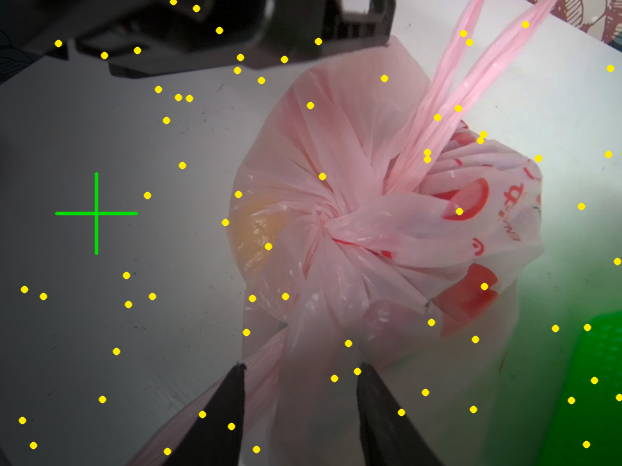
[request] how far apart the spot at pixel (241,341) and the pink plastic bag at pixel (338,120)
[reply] 17.9 cm
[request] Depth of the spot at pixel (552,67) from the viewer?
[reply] 32.7 cm
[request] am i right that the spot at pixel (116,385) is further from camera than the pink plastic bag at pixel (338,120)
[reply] yes
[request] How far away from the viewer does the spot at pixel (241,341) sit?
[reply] 22.1 cm
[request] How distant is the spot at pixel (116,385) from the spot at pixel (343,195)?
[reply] 22.9 cm
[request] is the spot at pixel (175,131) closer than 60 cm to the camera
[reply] yes
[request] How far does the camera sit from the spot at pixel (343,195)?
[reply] 13.5 cm
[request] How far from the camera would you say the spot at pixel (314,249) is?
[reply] 13.7 cm
